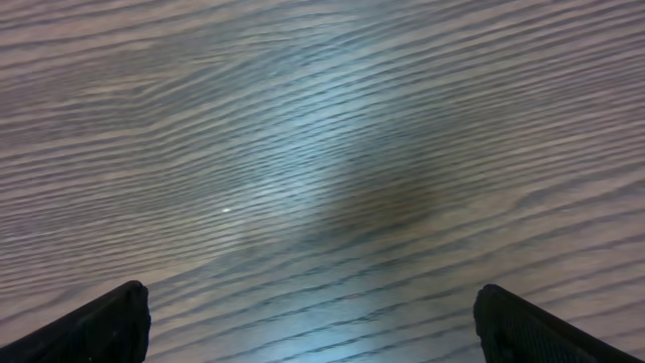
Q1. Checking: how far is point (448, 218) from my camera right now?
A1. 6.1 in

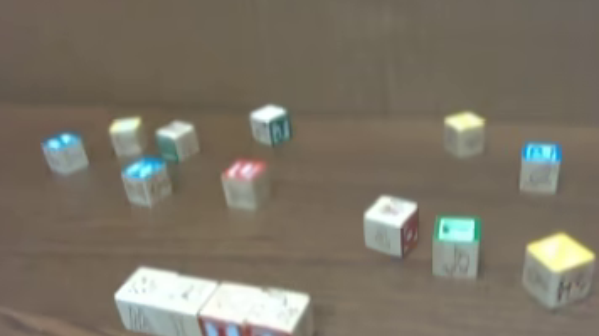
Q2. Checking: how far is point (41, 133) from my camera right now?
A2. 27.9 in

